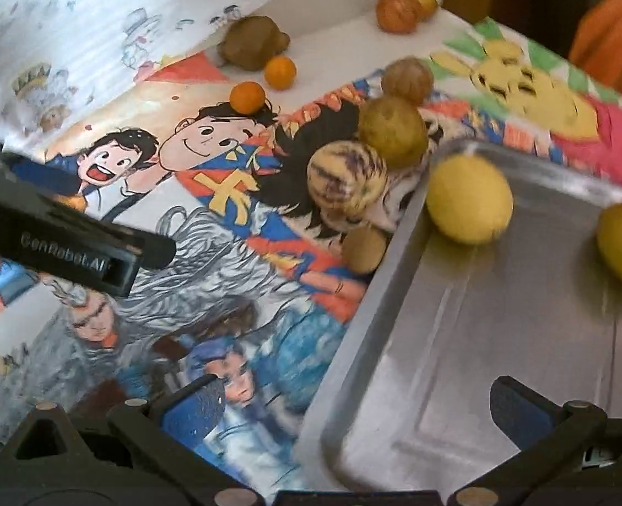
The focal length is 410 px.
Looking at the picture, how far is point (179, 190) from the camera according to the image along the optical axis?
29.2 centimetres

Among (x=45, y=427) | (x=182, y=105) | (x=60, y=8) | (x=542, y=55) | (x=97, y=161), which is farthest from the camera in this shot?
(x=542, y=55)

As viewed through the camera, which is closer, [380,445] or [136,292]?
[380,445]

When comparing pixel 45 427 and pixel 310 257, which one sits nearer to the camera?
pixel 45 427

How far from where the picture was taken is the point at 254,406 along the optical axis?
198 millimetres

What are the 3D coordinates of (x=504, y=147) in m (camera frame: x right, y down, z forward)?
(0.159, -0.091, 0.310)

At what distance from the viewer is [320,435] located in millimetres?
182

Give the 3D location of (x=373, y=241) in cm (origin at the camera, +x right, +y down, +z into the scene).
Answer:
(3.7, -0.7, 24.1)

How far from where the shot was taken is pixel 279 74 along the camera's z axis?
376 mm

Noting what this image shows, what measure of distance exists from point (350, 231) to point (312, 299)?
0.156ft

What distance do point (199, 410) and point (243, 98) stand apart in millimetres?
307

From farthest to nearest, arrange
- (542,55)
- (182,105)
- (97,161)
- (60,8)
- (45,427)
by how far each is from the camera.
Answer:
1. (542,55)
2. (182,105)
3. (97,161)
4. (60,8)
5. (45,427)

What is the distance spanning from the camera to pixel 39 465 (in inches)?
2.05

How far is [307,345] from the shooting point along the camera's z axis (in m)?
0.221

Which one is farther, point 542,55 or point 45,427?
point 542,55

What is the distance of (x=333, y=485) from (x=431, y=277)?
13.9cm

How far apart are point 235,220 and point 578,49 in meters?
0.713

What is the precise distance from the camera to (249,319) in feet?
0.751

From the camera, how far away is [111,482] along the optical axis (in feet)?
0.169

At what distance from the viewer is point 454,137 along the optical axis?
1.062ft

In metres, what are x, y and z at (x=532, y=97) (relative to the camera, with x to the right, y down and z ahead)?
(0.246, -0.183, 0.398)

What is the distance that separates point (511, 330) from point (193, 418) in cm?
19.3

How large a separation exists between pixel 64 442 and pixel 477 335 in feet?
0.708
